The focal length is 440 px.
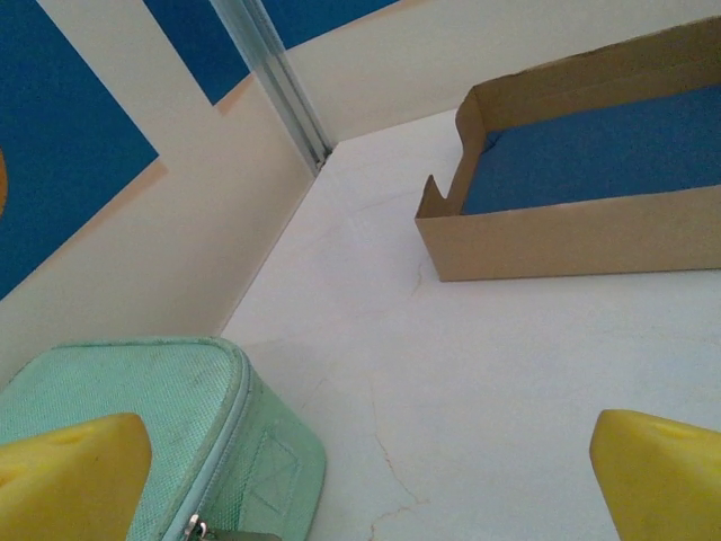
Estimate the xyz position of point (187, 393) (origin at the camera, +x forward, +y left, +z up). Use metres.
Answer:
(0.207, 0.081, -0.058)

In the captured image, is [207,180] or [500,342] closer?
[500,342]

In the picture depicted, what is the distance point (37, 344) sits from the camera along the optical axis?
0.330 m

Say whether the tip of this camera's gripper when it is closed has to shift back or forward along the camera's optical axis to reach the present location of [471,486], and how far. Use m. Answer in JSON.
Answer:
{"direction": "forward", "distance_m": 0.117}

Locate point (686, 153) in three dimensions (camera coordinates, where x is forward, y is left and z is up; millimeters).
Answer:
(306, -227, 81)

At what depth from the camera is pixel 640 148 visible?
0.331 metres

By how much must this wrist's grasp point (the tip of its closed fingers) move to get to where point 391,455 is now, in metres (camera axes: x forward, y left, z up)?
(0.146, -0.015, -0.066)

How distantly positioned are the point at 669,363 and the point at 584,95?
27.0cm

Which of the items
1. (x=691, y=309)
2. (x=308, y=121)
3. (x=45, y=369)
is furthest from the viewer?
(x=308, y=121)

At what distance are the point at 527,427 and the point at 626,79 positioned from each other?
0.314m

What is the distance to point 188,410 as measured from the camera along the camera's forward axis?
0.198m

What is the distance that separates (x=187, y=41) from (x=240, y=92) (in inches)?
3.33

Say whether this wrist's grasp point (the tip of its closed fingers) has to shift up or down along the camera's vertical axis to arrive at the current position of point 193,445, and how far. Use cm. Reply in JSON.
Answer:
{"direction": "down", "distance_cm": 3.8}

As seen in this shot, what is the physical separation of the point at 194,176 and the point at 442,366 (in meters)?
0.350

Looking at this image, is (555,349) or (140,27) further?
(140,27)

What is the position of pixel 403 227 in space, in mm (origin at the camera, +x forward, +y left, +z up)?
(397, -38, 38)

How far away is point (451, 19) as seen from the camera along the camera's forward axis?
510mm

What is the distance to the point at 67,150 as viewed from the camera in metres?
0.362

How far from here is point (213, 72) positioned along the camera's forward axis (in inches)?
20.39

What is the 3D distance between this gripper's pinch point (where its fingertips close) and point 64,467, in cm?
5.4

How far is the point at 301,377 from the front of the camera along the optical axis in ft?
1.026

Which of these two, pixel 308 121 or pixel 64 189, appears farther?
pixel 308 121

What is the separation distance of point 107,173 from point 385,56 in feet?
1.176

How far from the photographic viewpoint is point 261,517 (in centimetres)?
19.4

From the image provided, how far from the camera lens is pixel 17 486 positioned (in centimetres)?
6.4

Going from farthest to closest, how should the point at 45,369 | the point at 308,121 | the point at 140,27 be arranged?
the point at 308,121
the point at 140,27
the point at 45,369

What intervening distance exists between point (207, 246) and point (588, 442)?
40.7cm
